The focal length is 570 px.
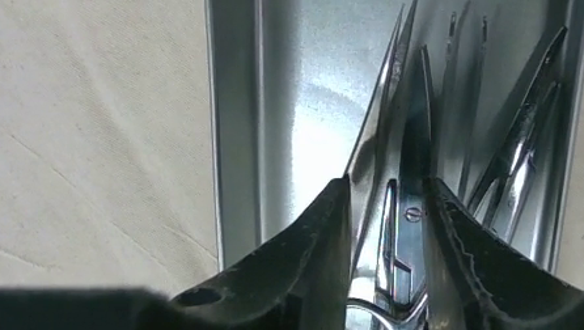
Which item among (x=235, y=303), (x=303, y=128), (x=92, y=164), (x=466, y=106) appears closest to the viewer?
(x=235, y=303)

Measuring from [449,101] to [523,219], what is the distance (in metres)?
0.04

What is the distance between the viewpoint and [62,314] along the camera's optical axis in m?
0.04

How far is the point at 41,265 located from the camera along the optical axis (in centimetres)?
22.1

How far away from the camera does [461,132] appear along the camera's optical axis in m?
0.15

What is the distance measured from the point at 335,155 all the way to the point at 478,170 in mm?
42

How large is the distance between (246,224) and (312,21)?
0.220 ft

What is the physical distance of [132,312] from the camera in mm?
37

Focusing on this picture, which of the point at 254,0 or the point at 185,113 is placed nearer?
the point at 254,0

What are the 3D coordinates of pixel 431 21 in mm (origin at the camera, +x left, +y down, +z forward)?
(-36, -37, 142)

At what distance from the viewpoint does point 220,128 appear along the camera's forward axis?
167mm

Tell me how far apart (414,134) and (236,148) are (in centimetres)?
5.3

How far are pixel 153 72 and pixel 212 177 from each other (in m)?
0.04

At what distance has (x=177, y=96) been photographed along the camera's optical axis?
0.584 feet

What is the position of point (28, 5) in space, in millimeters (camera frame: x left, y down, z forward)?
(79, -49, 184)

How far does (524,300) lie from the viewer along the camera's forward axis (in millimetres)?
69

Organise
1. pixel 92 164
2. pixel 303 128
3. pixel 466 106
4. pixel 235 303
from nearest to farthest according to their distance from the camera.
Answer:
pixel 235 303 < pixel 466 106 < pixel 303 128 < pixel 92 164

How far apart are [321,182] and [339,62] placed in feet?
0.12

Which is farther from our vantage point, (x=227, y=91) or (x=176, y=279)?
(x=176, y=279)

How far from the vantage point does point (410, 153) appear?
15.6cm

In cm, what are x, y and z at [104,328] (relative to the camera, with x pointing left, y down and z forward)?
(1.1, 0.9, 3.6)

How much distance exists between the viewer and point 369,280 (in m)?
0.18

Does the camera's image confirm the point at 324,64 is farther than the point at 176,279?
No
